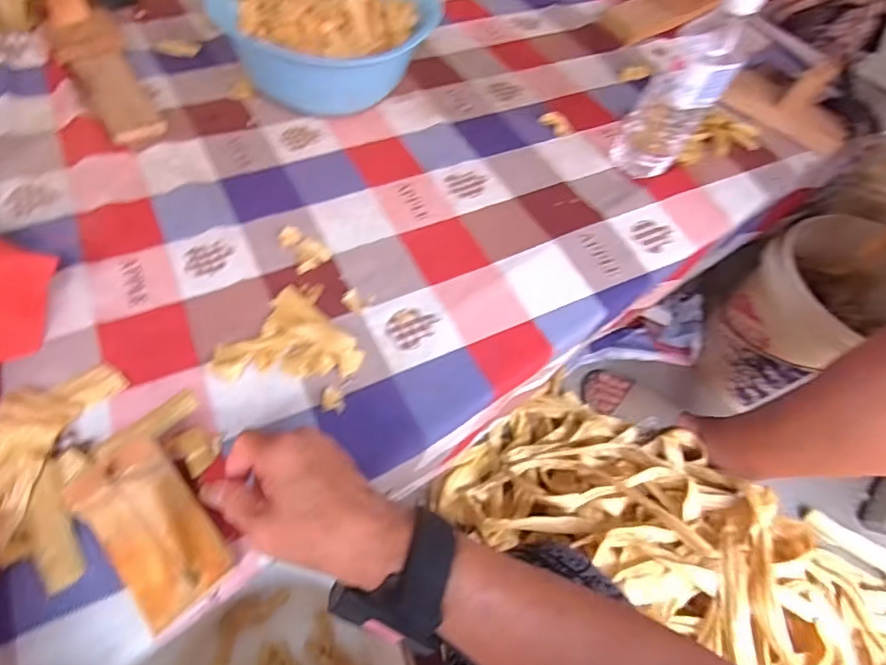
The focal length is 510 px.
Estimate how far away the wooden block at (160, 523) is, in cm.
33.8
